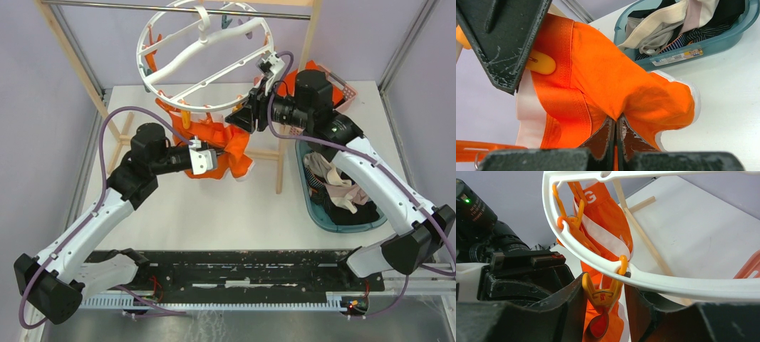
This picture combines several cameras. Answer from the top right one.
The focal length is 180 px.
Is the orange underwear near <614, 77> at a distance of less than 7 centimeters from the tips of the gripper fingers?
yes
